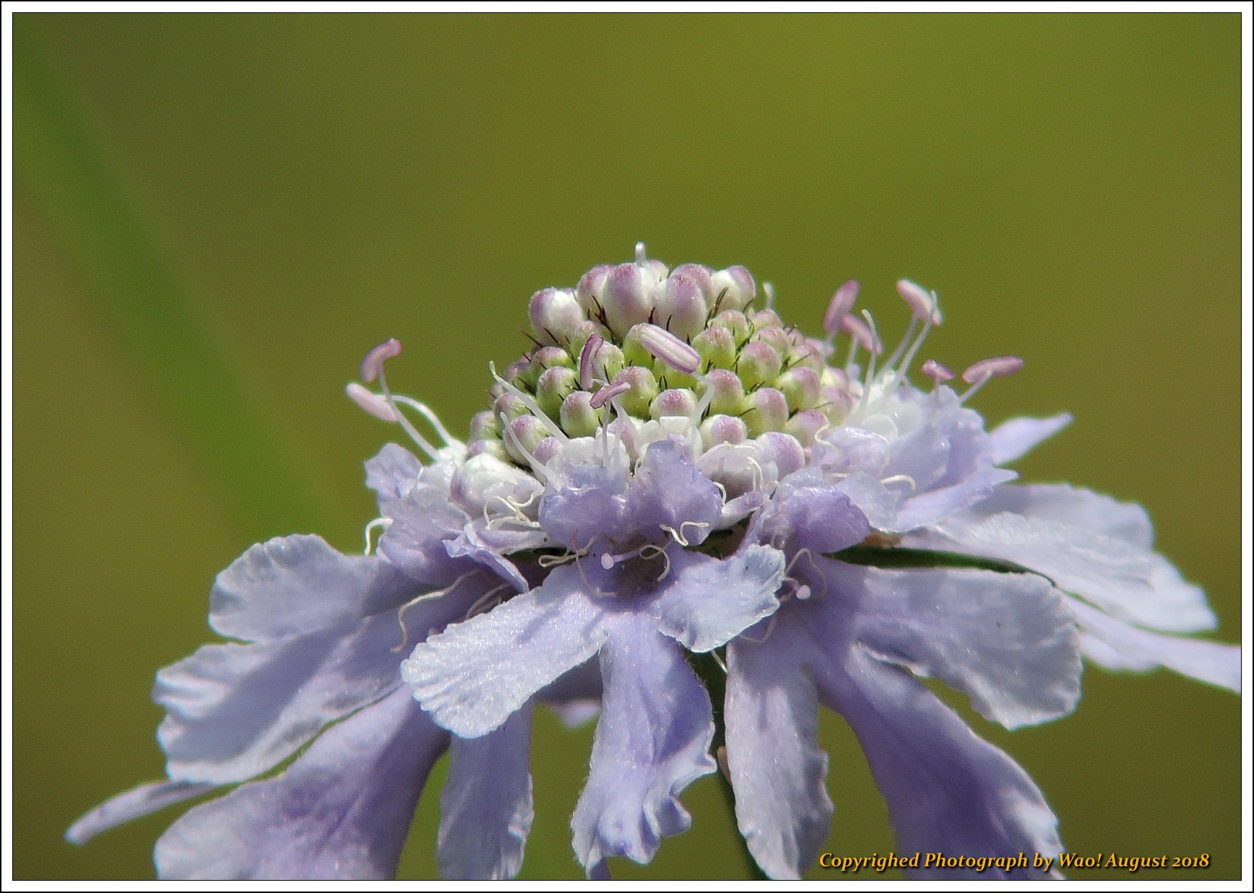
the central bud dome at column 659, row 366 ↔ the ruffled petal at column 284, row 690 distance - 0.5 inches
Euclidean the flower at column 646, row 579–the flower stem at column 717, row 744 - 0.2 inches
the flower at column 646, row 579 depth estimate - 1.8 inches
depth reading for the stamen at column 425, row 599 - 1.8 inches
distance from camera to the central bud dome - 1.9 inches
